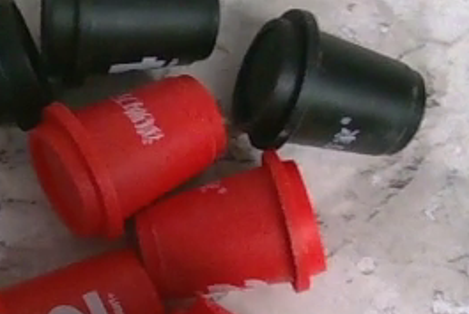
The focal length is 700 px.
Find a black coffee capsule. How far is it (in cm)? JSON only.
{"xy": [317, 89], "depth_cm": 16.7}
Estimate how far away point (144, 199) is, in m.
0.168
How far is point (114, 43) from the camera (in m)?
0.169
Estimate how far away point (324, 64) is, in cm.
16.7
